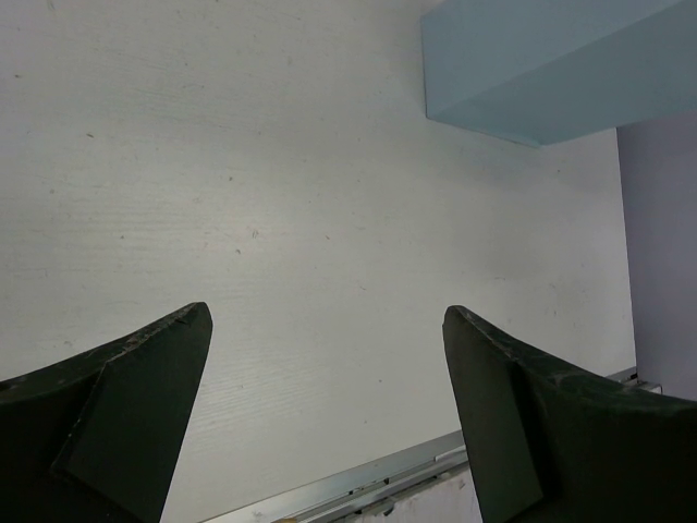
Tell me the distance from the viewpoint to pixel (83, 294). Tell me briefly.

The range from the camera to pixel (83, 294) is 265 mm.

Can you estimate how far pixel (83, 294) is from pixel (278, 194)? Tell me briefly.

A string stretched from pixel (278, 194) to pixel (83, 294) would measure 156 mm.

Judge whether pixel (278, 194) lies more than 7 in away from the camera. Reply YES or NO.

YES

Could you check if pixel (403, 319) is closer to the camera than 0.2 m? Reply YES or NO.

NO

